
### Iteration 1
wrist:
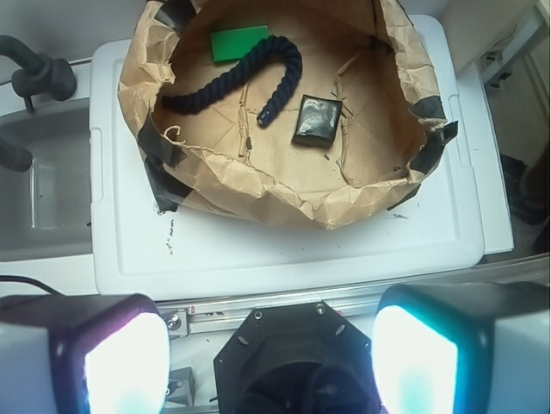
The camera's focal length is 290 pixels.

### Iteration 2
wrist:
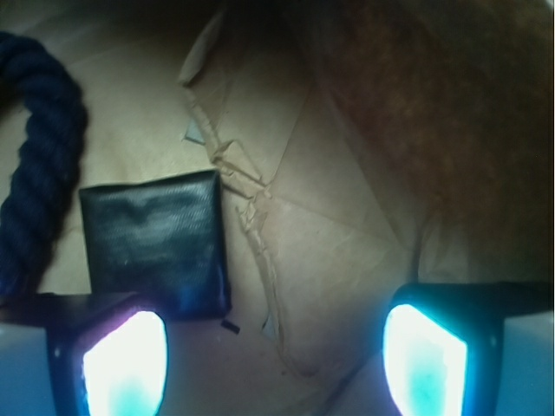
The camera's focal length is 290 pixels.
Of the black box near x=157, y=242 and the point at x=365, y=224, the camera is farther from the point at x=365, y=224.
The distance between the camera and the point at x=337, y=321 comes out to 4.2 inches.
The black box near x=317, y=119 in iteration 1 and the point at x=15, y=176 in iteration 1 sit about 14.1 inches from each other.
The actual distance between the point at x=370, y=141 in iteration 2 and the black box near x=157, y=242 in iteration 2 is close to 3.5 inches.

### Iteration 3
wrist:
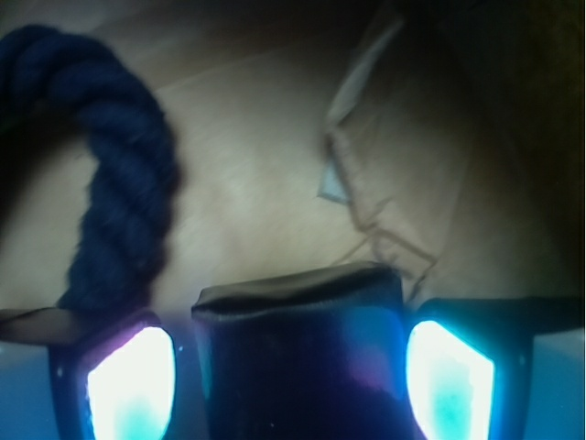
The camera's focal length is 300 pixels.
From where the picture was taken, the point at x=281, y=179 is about 3.2 inches away.
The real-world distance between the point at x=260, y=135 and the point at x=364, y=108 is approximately 1.2 inches.
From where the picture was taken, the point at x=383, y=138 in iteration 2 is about 4.4 inches away.
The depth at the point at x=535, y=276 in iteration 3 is 3.3 inches.

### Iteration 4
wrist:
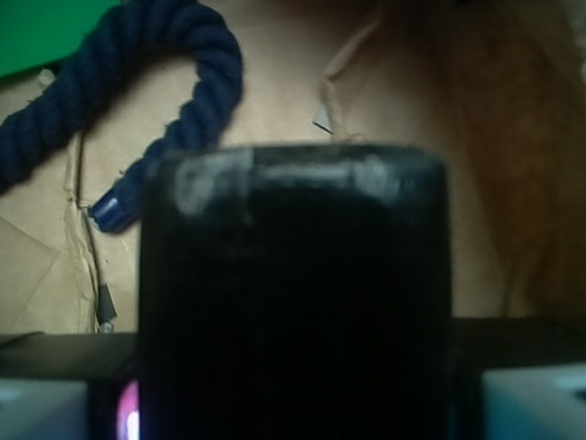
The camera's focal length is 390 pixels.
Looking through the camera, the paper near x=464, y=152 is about 6.4 inches away.
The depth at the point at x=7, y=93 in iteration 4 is 5.6 inches.
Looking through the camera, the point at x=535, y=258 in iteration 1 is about 11.3 inches away.
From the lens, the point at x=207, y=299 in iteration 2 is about 3.4 inches away.
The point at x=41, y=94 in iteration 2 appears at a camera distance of 3.6 inches.
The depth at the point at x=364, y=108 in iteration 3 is 3.3 inches.
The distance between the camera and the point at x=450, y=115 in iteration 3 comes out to 3.4 inches.
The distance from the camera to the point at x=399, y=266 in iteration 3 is 3.2 inches.
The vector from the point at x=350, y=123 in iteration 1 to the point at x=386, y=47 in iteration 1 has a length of 3.4 inches.
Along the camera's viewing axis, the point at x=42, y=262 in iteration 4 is 5.6 inches out.
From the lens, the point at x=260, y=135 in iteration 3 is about 3.2 inches away.
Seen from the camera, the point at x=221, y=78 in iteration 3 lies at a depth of 3.2 inches.
